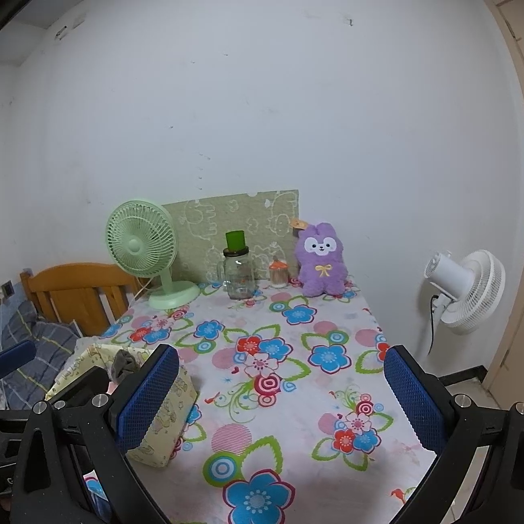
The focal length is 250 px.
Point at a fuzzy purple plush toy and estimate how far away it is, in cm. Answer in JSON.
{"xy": [319, 250], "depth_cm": 68.8}
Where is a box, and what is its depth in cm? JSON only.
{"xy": [153, 452], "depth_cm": 21.4}
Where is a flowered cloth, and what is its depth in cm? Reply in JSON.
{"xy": [297, 430], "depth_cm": 30.4}
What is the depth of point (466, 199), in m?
0.70
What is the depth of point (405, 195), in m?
0.71
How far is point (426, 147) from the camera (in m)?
0.65
